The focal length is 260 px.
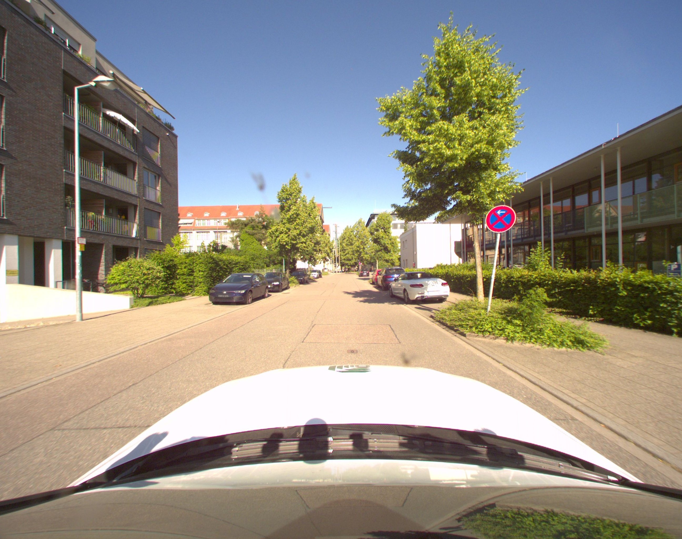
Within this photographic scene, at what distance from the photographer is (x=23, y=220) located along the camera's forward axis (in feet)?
37.7

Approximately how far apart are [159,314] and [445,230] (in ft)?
130

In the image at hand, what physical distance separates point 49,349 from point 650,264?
2302cm

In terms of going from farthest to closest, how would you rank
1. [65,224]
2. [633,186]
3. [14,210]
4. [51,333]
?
[633,186] → [65,224] → [14,210] → [51,333]

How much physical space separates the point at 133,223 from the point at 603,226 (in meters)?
28.0

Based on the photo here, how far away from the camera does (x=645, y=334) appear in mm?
5107

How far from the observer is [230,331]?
667 centimetres

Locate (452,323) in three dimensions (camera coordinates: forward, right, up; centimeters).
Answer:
(634, 265, -135)

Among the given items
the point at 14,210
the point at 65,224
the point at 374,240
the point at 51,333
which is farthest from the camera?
the point at 374,240

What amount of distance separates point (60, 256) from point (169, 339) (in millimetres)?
12711

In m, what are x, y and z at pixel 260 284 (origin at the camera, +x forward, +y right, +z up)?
(13.47, -4.53, -0.88)

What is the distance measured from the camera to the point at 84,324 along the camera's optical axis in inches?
295

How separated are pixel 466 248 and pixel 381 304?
21126 mm

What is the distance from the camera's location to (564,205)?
22145 mm

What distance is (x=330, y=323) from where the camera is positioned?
7.27 meters

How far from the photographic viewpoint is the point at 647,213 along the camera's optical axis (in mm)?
11283

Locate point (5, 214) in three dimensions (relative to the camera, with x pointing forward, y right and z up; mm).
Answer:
(10919, -14559, 2263)

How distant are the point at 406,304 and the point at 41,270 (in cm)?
2130

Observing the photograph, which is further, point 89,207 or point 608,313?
point 89,207

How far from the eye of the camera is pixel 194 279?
50.6ft

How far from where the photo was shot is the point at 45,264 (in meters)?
15.2

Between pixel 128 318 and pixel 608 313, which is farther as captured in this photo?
pixel 128 318

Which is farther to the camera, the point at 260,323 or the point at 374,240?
the point at 374,240
